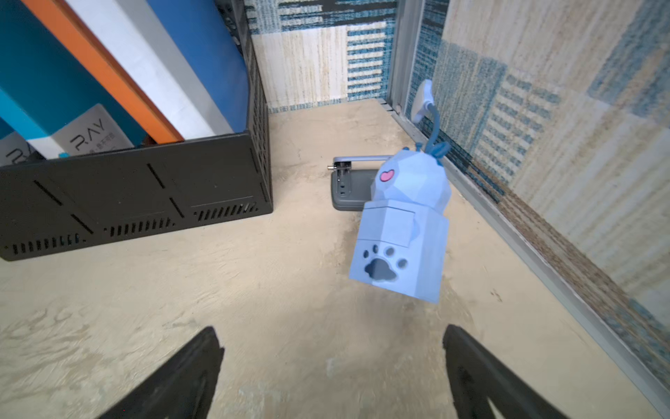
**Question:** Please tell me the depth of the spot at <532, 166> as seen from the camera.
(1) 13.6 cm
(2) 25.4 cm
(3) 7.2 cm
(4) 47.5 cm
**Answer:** 2

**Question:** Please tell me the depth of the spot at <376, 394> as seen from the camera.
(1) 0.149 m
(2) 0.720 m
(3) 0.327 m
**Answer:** 1

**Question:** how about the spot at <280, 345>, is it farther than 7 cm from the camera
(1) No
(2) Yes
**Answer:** 2

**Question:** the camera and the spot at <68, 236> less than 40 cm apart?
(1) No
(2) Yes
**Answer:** 2

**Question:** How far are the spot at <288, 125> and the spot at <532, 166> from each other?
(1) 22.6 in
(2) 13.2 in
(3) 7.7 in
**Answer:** 2

